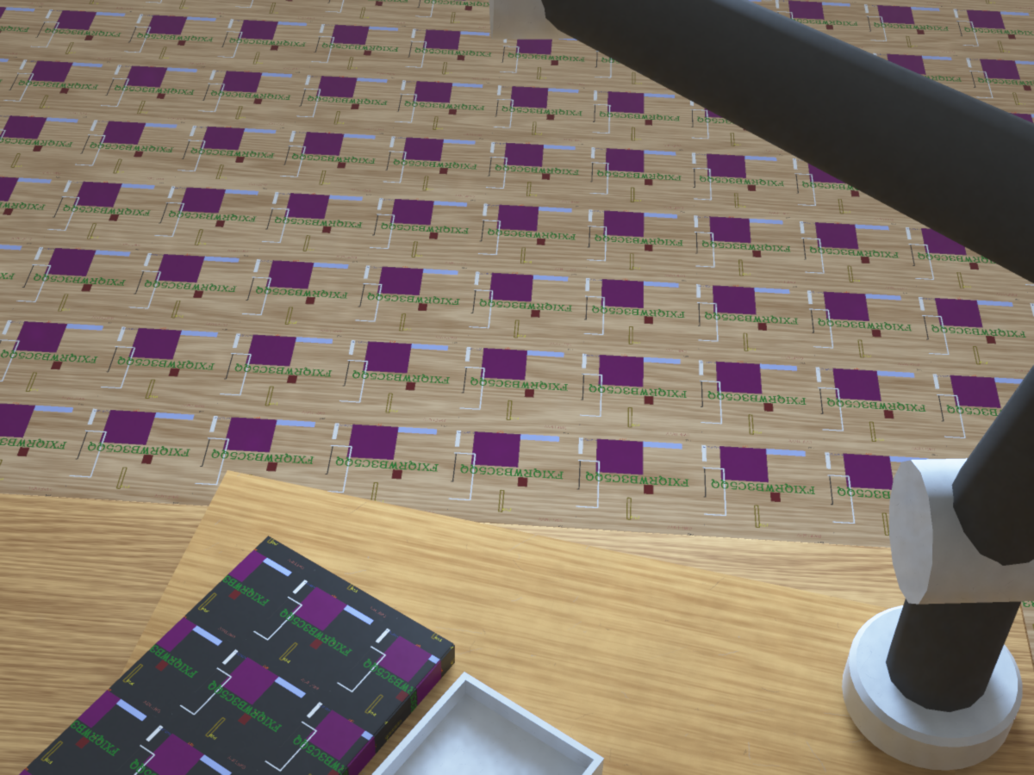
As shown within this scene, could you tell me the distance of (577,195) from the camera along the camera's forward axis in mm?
2842

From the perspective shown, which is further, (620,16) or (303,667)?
(303,667)

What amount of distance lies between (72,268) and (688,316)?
3.423 feet

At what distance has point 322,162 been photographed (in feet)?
9.494

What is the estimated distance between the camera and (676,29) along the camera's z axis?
0.907 metres

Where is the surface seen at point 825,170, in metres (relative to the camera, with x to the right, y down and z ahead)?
(0.164, -0.115, 0.836)

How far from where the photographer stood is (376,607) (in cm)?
106.7

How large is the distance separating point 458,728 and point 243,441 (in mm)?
1426

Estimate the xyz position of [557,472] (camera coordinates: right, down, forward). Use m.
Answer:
(0.060, 0.128, 2.360)

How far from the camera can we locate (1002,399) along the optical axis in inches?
98.19

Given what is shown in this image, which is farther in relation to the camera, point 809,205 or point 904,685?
point 809,205

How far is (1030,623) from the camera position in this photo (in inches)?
85.83

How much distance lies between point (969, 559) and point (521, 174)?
207.2 centimetres

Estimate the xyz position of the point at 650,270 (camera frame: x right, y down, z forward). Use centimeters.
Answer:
(22.9, -20.0, 269.7)

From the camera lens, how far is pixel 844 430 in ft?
7.995

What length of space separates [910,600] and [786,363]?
5.367 ft

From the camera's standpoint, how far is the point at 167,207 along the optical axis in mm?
2789

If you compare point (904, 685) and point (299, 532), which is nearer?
point (904, 685)

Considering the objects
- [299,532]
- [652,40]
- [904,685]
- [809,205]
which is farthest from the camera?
[809,205]

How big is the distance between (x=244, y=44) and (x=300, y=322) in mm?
850

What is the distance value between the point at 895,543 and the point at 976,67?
2441 mm

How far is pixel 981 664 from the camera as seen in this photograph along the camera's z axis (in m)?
0.970

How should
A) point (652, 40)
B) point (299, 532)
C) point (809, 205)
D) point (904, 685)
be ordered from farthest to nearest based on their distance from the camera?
point (809, 205), point (299, 532), point (904, 685), point (652, 40)
